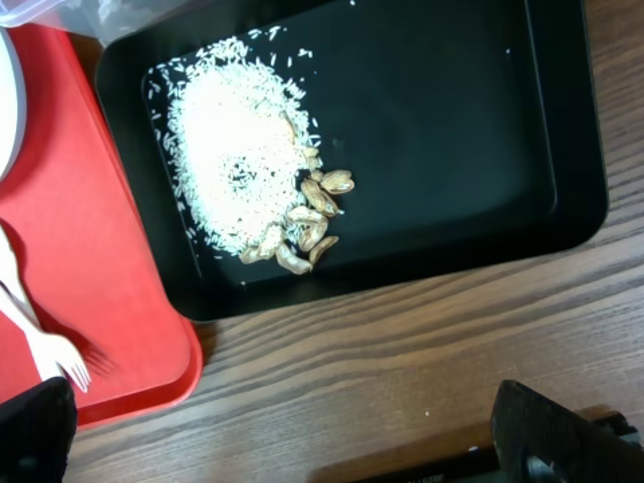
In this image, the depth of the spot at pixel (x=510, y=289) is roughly thirty centimetres.
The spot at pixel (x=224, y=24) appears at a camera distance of twenty-seven centimetres.
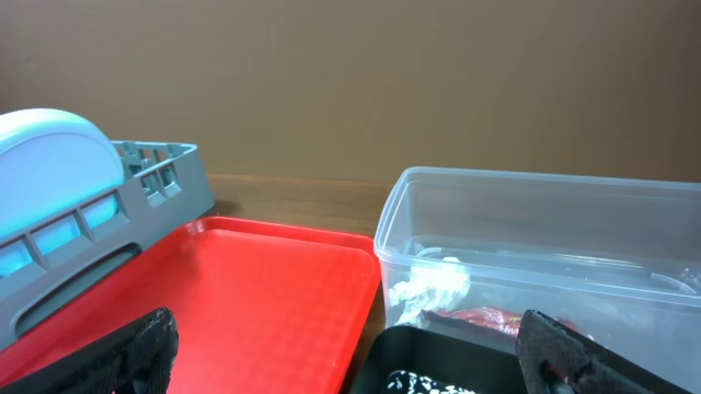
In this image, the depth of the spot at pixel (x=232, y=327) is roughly thirty-four centimetres.
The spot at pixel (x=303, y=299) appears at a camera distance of thirty-seven centimetres.
